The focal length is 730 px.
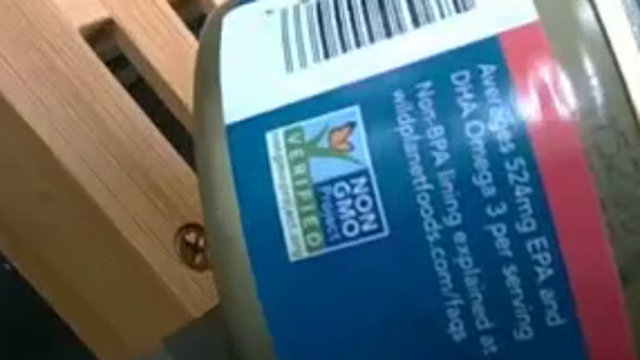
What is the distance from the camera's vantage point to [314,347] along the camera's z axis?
7.4cm

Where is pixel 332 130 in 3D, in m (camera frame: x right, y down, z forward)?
(0.002, -0.005, 0.077)

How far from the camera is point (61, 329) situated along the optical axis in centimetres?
28.8

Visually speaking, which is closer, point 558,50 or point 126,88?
point 558,50

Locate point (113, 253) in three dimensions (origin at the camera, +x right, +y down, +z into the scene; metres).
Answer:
(-0.032, 0.011, 0.120)

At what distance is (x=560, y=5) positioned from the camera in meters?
0.075

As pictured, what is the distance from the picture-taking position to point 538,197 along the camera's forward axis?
0.070 metres

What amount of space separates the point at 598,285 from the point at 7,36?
0.318 feet

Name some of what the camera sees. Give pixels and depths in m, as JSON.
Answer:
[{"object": "flat round tin", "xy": [464, 218], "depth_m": 0.071}]

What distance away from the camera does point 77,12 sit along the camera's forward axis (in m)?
0.131

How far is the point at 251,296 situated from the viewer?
7.6 centimetres

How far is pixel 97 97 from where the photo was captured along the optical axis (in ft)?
0.413

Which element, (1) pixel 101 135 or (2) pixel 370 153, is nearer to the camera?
(2) pixel 370 153

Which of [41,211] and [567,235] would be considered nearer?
[567,235]

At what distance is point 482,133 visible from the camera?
2.84 inches

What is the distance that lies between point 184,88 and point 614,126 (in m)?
0.091

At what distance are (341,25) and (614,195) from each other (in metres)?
0.036
